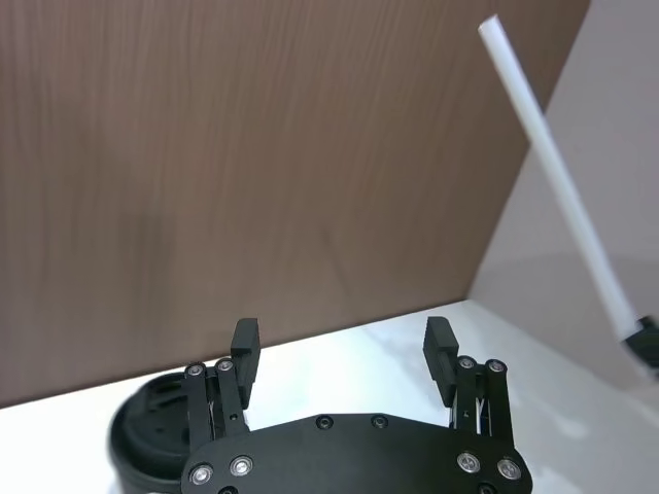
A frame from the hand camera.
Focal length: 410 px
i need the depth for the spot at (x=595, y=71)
61.3 cm
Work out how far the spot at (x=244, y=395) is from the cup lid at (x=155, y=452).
13.2 cm
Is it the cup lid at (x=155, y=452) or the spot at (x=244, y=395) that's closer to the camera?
The spot at (x=244, y=395)
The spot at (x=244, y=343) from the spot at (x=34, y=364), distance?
31.0 cm
